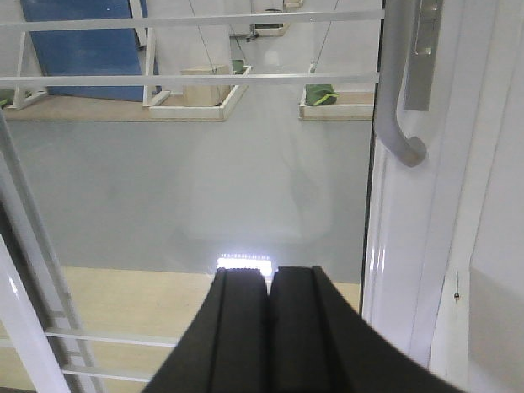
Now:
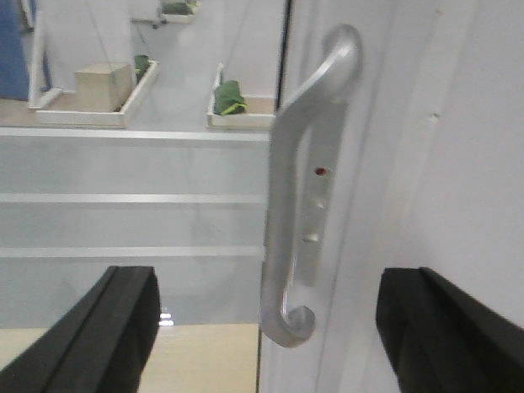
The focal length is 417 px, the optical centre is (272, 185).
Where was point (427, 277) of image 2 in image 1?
on the gripper
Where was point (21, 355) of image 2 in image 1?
on the gripper
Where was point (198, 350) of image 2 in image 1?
hidden
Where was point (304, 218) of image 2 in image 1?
[420, 26]
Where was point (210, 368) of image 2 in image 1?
hidden
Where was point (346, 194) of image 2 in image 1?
[461, 1]
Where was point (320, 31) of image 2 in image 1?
out of view
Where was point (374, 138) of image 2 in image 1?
out of view
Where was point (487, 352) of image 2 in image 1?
on the gripper
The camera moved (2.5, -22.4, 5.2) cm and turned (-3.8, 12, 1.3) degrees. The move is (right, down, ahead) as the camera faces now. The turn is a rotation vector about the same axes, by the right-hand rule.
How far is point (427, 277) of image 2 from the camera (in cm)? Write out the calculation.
Match in image 1: it moves with the camera, so can't triangulate
Depth ≈ 11.0 cm
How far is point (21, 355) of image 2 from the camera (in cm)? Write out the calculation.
Match in image 1: it moves with the camera, so can't triangulate
Depth ≈ 8.0 cm
